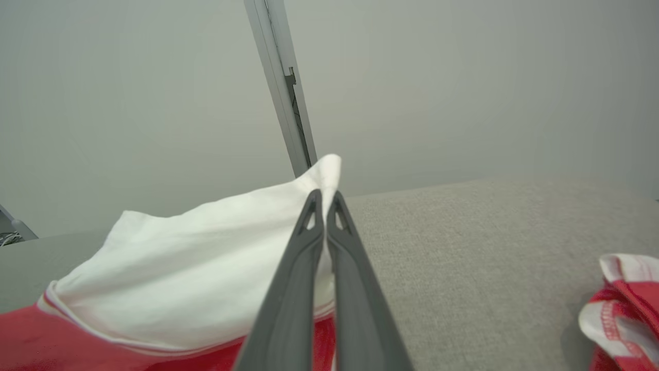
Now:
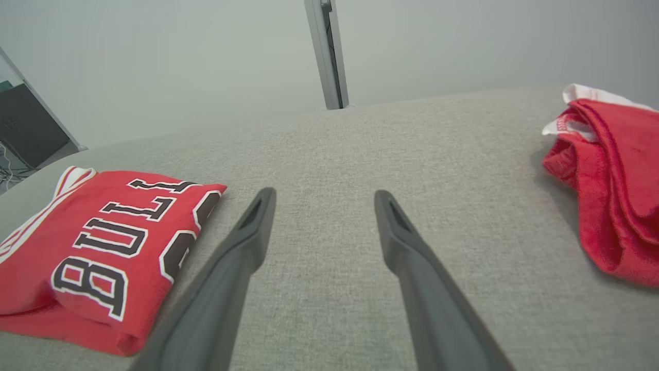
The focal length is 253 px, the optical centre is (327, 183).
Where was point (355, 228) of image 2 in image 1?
out of view
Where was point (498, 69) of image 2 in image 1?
[475, 137]
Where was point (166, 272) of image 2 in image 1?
out of view
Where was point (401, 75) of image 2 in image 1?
[374, 144]
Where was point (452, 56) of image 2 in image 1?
[427, 125]
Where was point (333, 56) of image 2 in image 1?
[300, 125]
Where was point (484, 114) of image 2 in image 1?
[482, 240]
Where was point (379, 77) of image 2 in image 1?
[351, 146]
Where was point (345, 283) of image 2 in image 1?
out of view
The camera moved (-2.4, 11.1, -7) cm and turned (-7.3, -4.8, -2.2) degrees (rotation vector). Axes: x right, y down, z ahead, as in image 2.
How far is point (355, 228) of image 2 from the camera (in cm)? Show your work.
Match in image 1: out of view, so can't triangulate
Depth: about 19.3 cm
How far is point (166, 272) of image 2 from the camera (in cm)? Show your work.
Match in image 1: out of view, so can't triangulate
Depth: about 17.5 cm
